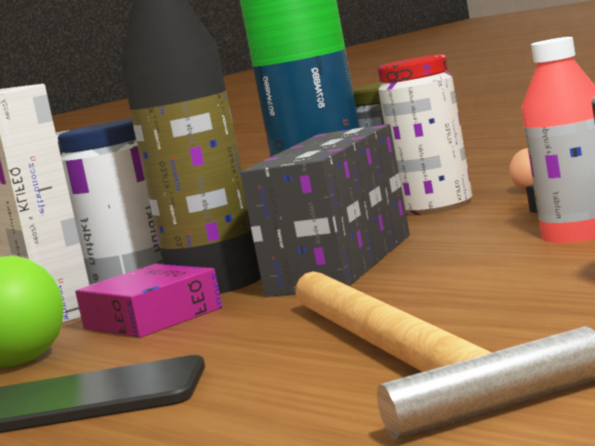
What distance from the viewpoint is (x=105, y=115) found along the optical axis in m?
3.410

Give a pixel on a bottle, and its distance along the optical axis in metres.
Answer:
[561, 142], 0.931 metres

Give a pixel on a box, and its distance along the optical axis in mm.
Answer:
(37, 193), 986 mm

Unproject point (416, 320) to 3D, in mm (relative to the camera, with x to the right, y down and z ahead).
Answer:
(65, 54, 717)

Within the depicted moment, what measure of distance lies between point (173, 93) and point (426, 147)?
269 millimetres

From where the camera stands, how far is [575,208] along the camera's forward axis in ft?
3.081

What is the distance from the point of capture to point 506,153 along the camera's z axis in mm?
1428

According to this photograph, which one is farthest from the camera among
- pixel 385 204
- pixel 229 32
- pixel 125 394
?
pixel 229 32

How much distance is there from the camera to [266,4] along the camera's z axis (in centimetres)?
116.7

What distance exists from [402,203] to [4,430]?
0.435m

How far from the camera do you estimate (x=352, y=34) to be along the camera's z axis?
465.0cm

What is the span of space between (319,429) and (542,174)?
14.61 inches

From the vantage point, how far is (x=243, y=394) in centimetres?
72.9

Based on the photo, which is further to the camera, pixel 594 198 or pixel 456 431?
pixel 594 198

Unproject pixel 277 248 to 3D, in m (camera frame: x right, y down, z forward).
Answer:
(-0.015, 0.019, 0.944)

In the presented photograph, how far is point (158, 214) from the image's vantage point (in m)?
1.003

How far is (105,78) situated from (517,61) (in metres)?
1.734

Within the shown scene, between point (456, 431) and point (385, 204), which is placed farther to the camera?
point (385, 204)

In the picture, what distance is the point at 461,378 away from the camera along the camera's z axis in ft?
2.003
